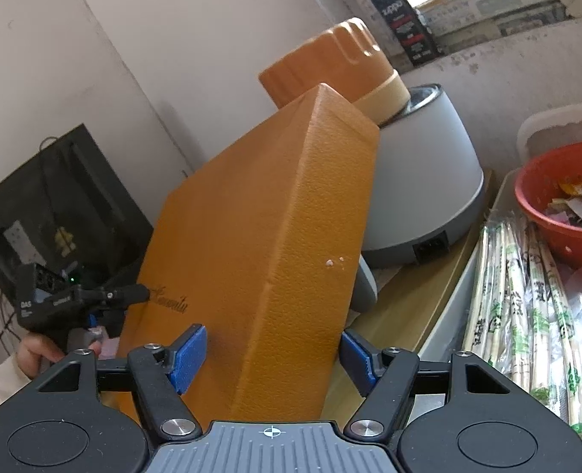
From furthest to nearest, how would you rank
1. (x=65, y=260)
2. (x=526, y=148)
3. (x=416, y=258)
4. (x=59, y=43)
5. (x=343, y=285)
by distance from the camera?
1. (x=59, y=43)
2. (x=65, y=260)
3. (x=526, y=148)
4. (x=416, y=258)
5. (x=343, y=285)

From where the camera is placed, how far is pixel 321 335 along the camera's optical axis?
12.2 centimetres

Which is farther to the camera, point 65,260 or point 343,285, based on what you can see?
point 65,260

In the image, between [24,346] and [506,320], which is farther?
[24,346]

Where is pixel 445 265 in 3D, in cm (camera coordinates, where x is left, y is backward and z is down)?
(-12.5, -23.7, 2.2)

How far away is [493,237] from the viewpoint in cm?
22.8

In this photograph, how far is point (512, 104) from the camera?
27.9 centimetres

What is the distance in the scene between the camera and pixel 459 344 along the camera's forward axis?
199 mm

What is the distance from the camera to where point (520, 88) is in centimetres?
26.1

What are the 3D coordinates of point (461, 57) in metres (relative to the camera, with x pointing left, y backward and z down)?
(-0.202, -0.295, -0.213)

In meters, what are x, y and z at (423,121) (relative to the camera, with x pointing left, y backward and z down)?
(-0.097, -0.209, -0.084)

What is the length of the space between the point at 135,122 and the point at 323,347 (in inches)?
35.20

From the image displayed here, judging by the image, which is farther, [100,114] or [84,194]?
[100,114]

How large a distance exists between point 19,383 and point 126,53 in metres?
0.881

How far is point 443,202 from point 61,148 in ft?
2.247

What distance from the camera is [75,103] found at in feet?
2.275

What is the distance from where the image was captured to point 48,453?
0.036m

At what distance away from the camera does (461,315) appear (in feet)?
0.673

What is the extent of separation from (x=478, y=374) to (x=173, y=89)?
32.75 inches

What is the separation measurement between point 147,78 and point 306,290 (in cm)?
88.3

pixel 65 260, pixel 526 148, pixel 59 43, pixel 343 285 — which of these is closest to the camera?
pixel 343 285

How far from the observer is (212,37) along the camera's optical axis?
528mm

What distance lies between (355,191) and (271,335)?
7.1 cm
